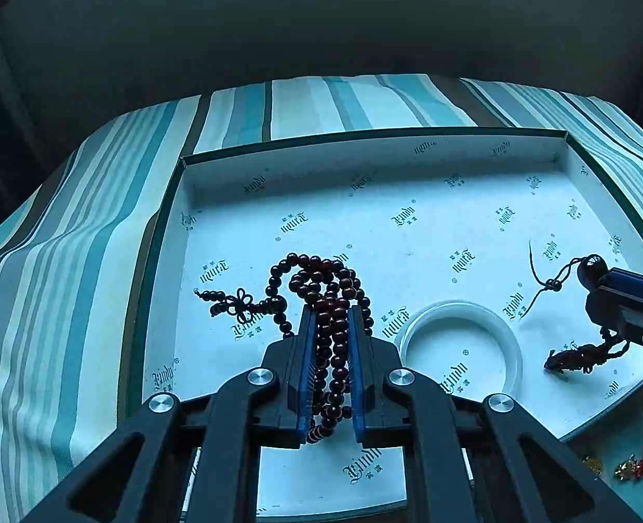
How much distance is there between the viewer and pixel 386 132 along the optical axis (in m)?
0.206

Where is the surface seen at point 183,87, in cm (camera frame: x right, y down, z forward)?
(-28.7, -34.7, 53.7)

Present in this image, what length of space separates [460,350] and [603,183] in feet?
0.640

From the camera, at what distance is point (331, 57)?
1.774 ft

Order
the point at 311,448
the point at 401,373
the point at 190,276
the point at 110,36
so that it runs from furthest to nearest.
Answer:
the point at 110,36
the point at 190,276
the point at 311,448
the point at 401,373

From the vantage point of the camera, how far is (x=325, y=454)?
4.88 inches

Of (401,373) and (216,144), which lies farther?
(216,144)

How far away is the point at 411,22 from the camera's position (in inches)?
19.19

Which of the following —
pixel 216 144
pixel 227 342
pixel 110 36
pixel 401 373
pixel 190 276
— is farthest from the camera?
pixel 110 36

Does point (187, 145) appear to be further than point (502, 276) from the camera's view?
Yes

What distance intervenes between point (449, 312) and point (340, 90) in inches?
10.89

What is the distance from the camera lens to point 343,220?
20.3 cm

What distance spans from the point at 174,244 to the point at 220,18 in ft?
1.676

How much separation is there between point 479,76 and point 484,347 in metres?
0.711

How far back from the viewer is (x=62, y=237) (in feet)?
0.700

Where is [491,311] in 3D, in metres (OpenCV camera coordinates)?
(0.087, 0.027, 0.148)

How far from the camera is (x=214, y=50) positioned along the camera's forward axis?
1.602ft

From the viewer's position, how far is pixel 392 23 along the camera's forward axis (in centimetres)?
48.8

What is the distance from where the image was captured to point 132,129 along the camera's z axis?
0.337 m

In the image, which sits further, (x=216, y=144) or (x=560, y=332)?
(x=216, y=144)

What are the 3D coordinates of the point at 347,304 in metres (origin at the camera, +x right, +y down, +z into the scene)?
(0.010, 0.017, 0.125)

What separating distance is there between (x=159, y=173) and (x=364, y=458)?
28.9 cm

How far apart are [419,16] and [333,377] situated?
666 millimetres
